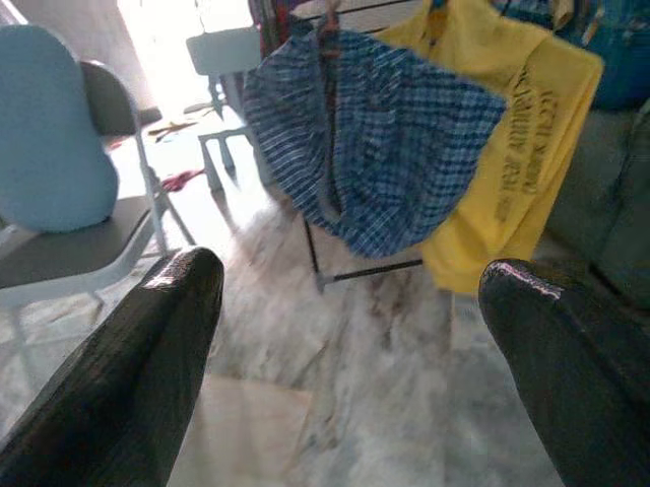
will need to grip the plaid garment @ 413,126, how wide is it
37.5 cm
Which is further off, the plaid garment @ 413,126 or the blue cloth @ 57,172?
The blue cloth
